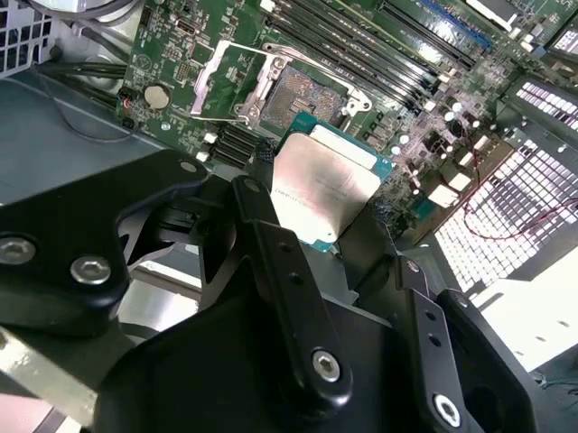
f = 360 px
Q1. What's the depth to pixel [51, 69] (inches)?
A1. 11.6

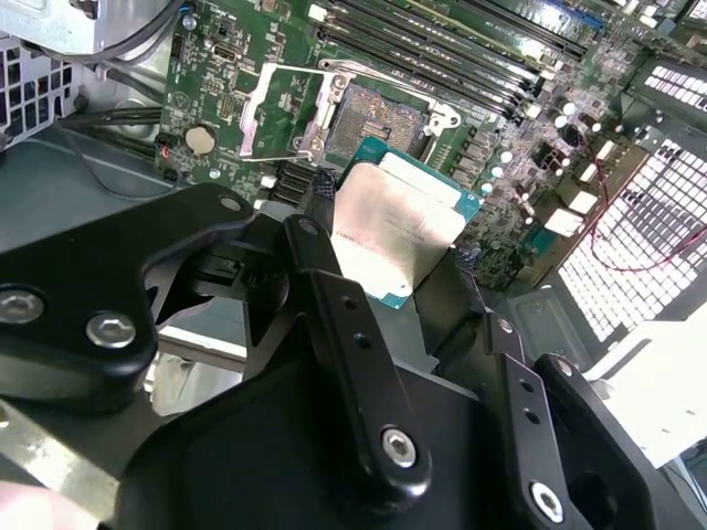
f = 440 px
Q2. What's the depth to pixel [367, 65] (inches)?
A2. 11.0

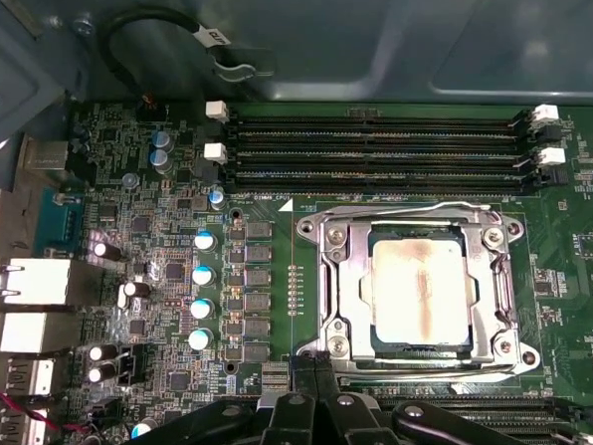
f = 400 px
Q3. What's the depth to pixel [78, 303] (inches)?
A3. 5.9

